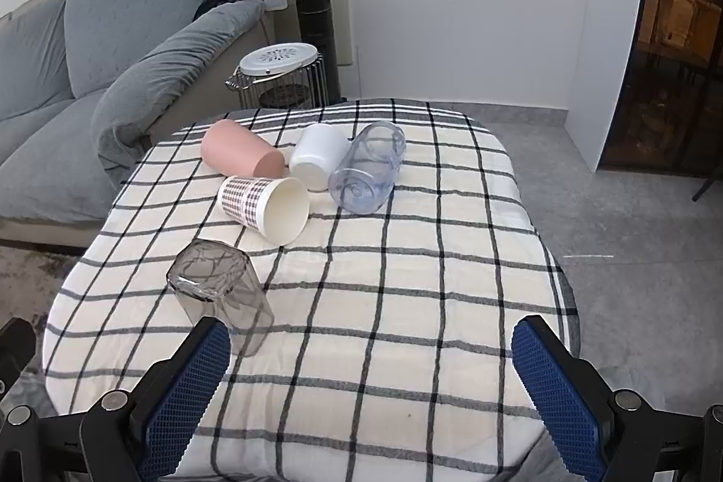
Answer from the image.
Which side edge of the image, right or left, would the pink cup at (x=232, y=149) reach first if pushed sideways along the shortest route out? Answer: left
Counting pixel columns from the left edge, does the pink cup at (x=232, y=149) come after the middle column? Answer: no
